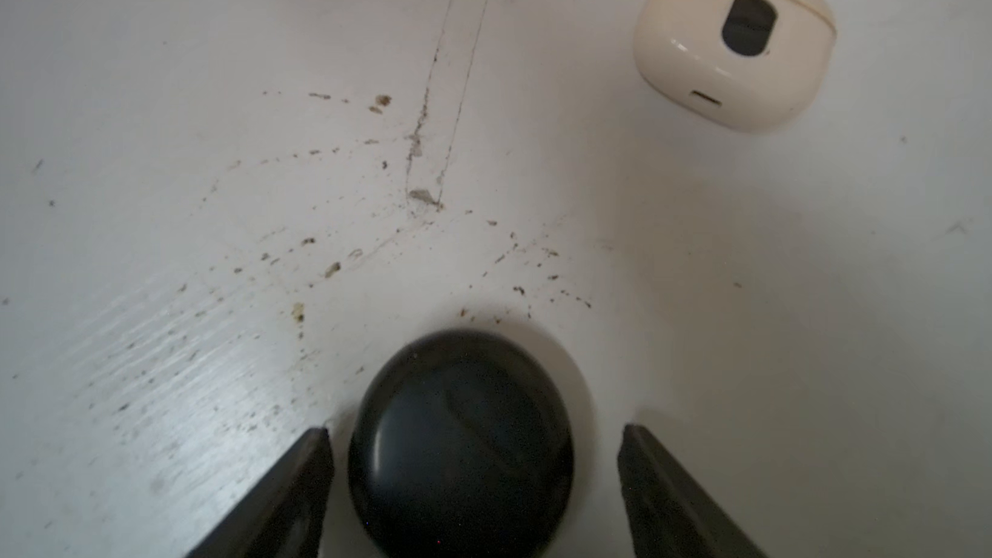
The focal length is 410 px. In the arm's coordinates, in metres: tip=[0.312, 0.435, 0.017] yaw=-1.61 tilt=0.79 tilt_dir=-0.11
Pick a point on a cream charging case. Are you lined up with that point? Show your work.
Cream charging case: at (736, 28)
Where the gripper would land, going straight down: (470, 451)
Offset right in the picture ≈ 0.073 m
Offset up in the picture ≈ 0.100 m
Picture right, in the arm's axes = (cos(yaw), sin(yaw)) = (cos(-1.61), sin(-1.61)) = (-0.039, -0.999)
Picture up, in the arm's axes = (-sin(yaw), cos(yaw)) = (0.999, -0.039)
Move = offset right × picture right + offset up × picture up = 0.073 × (-0.039, -0.999) + 0.100 × (0.999, -0.039) = (0.097, -0.077) m
Target = tip + move = (0.312, 0.435) + (0.097, -0.077) = (0.409, 0.358) m
Distance to move = √(0.097² + (-0.077)²) = 0.124 m
Lined up (within 0.02 m)? 0.124 ≥ 0.02, so no
